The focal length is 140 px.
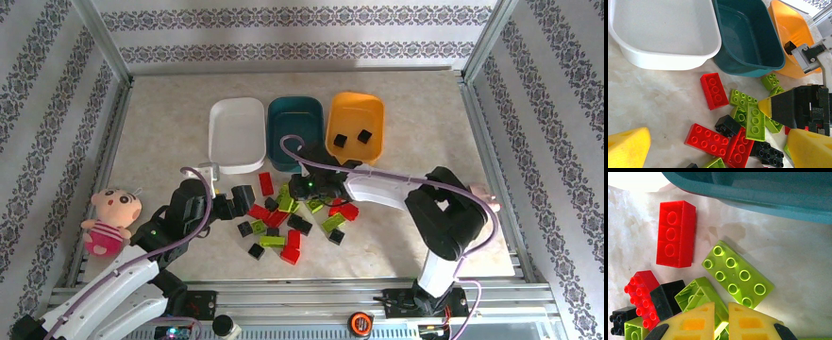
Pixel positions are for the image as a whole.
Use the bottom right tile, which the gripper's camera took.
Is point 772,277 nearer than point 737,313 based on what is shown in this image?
No

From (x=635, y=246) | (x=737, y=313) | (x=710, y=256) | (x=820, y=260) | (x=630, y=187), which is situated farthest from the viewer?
(x=635, y=246)

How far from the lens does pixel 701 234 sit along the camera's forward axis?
0.147 m

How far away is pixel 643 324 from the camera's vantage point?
0.151 meters

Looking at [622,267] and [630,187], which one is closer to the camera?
[630,187]

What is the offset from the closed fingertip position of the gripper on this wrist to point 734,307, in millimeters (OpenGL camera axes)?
(8, 5, 12)

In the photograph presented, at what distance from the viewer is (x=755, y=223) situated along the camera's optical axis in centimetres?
12.3

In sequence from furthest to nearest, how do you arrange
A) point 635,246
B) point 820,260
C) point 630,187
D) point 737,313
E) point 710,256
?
point 635,246 → point 630,187 → point 710,256 → point 820,260 → point 737,313

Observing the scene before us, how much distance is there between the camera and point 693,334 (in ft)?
0.190

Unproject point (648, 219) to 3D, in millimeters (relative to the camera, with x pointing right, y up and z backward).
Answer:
(-94, 49, -181)

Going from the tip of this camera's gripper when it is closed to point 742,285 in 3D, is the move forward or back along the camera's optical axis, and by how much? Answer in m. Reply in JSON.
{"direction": "forward", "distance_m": 0.024}

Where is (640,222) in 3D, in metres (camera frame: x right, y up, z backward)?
(-0.109, 0.048, -0.188)

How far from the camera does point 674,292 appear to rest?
136mm

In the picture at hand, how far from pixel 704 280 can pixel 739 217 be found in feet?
0.230

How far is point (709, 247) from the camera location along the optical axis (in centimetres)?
14.3

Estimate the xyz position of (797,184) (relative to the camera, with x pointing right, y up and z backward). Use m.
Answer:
(0.060, 0.057, -0.106)

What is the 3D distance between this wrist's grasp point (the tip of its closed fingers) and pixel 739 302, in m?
0.030

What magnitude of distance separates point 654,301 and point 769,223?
13.0 cm

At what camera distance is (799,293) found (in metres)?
0.109

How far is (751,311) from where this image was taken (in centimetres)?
7.6

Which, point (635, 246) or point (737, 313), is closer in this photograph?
point (737, 313)

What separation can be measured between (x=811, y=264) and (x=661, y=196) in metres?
0.180

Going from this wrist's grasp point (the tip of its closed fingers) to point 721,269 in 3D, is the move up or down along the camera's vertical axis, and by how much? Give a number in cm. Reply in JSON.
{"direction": "up", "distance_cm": 2.4}

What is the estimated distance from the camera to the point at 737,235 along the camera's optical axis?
0.131 m

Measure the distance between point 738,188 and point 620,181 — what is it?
0.130 meters

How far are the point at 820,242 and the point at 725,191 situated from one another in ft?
0.280
